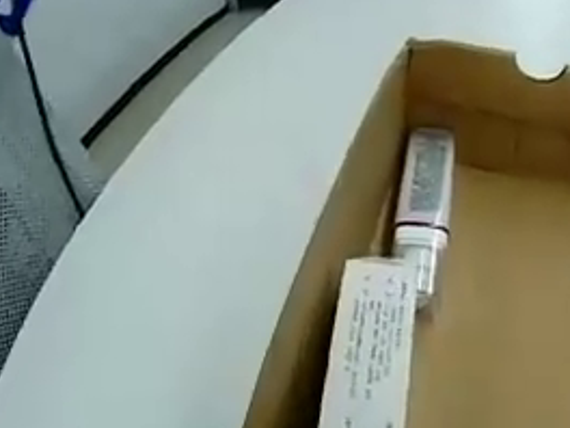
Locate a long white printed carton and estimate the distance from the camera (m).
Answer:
(357,426), 0.121 m

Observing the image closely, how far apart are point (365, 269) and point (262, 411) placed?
65mm

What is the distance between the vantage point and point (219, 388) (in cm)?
21.3

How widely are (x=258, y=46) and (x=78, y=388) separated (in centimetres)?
34.3

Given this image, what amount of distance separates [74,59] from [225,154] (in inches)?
61.31

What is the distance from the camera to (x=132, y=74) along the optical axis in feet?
6.17

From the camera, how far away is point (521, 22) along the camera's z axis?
436 millimetres

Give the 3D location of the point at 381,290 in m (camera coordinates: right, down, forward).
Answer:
(0.033, 0.027, 0.154)

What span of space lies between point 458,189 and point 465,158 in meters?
0.02

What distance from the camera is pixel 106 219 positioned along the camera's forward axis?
12.12 inches

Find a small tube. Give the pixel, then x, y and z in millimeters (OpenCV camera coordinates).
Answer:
(422,193), at (72, -11, 233)

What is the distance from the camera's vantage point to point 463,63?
23.2 cm

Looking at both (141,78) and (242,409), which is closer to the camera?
(242,409)

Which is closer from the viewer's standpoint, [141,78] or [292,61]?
[292,61]

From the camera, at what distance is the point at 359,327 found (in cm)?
14.4

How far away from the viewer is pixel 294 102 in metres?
0.36

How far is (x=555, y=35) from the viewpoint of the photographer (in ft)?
1.35

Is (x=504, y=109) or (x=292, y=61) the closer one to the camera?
(x=504, y=109)

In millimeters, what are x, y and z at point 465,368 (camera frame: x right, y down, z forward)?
(83, 73, 193)
